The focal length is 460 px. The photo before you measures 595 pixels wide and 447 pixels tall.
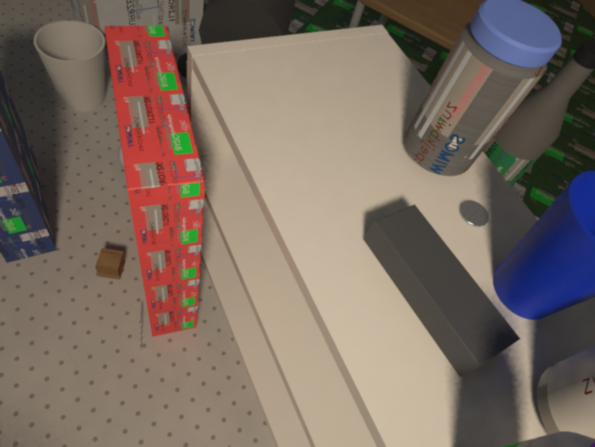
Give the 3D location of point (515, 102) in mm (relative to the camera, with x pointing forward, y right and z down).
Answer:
(319, 150, -84)

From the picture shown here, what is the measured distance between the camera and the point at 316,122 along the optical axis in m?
0.393

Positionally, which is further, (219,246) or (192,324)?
(219,246)

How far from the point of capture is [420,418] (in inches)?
10.77

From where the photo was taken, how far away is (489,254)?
35.2cm

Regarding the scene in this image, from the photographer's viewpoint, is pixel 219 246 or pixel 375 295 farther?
pixel 219 246

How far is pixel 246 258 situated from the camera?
46.3 centimetres

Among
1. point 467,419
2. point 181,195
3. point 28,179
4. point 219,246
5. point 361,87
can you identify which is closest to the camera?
point 467,419

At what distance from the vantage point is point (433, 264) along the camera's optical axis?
30.5 centimetres

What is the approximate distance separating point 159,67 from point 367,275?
24.0cm

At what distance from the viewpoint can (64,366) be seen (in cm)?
51.2

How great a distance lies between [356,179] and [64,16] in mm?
733

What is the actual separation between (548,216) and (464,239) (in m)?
0.081

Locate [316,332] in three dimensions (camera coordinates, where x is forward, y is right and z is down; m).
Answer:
(0.435, 0.018, 0.103)

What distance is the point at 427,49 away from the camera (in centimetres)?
218.8

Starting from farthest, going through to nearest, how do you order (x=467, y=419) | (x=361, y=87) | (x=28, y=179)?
(x=28, y=179)
(x=361, y=87)
(x=467, y=419)

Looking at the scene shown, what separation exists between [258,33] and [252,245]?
270mm

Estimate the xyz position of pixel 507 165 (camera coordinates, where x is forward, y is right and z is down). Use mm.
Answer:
(645, 294, -81)

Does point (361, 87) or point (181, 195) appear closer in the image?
point (181, 195)

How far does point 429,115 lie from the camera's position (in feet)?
1.157

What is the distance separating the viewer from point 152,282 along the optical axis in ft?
1.423

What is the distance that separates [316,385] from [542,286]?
208mm

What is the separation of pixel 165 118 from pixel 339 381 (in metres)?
0.268
